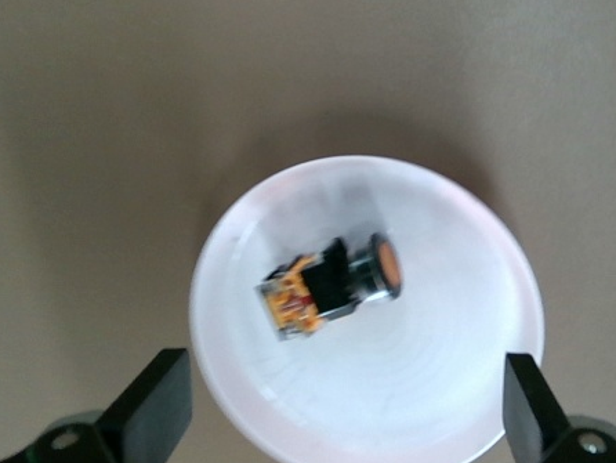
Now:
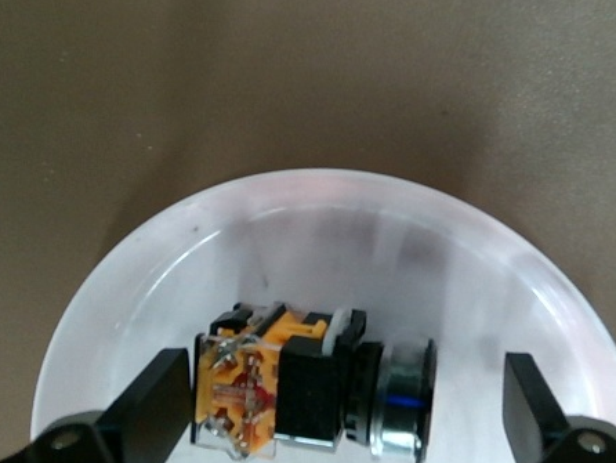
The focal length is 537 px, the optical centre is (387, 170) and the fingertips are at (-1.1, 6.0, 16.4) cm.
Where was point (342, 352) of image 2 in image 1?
[329, 258]
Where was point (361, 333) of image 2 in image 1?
[339, 246]
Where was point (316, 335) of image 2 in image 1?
[315, 258]
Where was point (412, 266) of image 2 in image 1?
[353, 201]
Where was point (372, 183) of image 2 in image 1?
[308, 169]
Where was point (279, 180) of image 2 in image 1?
[259, 191]
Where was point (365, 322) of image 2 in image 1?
[340, 241]
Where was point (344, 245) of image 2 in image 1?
[314, 207]
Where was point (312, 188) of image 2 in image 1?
[280, 187]
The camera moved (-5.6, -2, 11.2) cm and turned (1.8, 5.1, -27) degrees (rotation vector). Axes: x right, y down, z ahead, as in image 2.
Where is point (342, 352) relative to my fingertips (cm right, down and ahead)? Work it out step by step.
In image 1: (329, 258)
Lens distortion: small
Without the rotation = (329, 258) rotated by (-1.8, -5.1, 27) degrees = (243, 228)
Parallax in y = 228 - 352 = -124 px
Pixels from centre = 228 - 170 = 58 px
Depth = (focal length × move down - pixels from centre × move ahead) / parallax = (537 × (-2) - 58 × 11.2) / (-124) = (-1074 - 649.6) / (-124) = -1723.6 / (-124) = 13.9 cm
Right of the camera = (x - centre x) × depth / focal length = (342 - 387) × 13.9 / 537 = -1.2 cm
Down from the camera = (y - centre y) × depth / focal length = (352 - 170) × 13.9 / 537 = 4.7 cm
Offset = (right, down, depth) - fingertips = (-1.2, 4.7, 13.9) - (-1.1, 6.0, 16.4) = (-0.1, -1.3, -2.5) cm
Between the fingers? maybe
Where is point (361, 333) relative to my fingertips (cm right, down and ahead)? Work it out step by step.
In image 1: (339, 246)
Lens distortion: small
Without the rotation = (339, 246) rotated by (-1.8, -5.1, 27) degrees = (258, 222)
Parallax in y = 222 - 333 = -111 px
Pixels from centre = 222 - 170 = 52 px
Depth = (focal length × move down - pixels from centre × move ahead) / parallax = (537 × (-2) - 52 × 11.2) / (-111) = (-1074 - 582.4) / (-111) = -1656.4 / (-111) = 14.9 cm
Right of the camera = (x - centre x) × depth / focal length = (361 - 387) × 14.9 / 537 = -0.7 cm
Down from the camera = (y - centre y) × depth / focal length = (333 - 170) × 14.9 / 537 = 4.5 cm
Offset = (right, down, depth) - fingertips = (-0.7, 4.5, 14.9) - (-1.1, 6.0, 16.4) = (0.4, -1.5, -1.5) cm
Between the fingers? maybe
